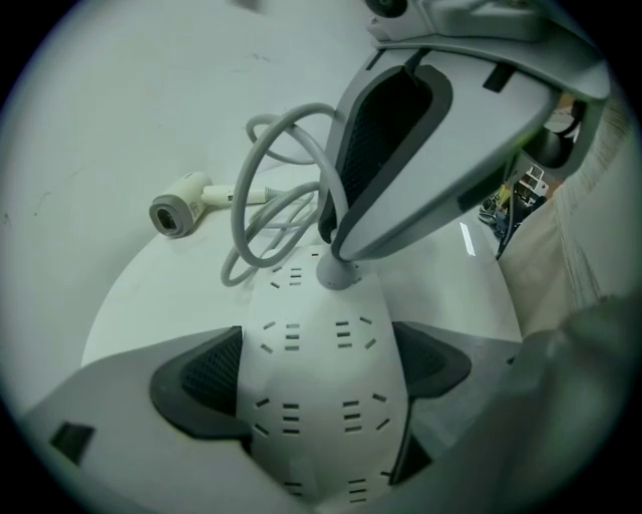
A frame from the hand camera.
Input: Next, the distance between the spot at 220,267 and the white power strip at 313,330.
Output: around 0.131 metres
